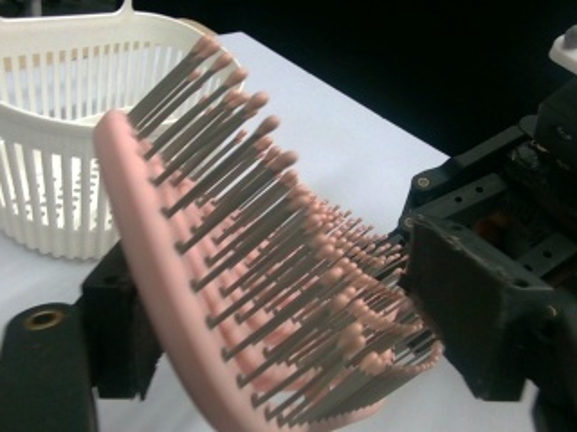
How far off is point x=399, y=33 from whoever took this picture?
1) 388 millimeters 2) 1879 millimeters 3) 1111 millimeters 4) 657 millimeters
3) 1111 millimeters

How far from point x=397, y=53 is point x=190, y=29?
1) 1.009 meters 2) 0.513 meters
1) 1.009 meters

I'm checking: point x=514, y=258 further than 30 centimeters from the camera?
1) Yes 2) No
2) No

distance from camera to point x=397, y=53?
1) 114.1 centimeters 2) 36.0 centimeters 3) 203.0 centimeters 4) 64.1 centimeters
1) 114.1 centimeters

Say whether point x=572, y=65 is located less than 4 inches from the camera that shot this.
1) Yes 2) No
2) No

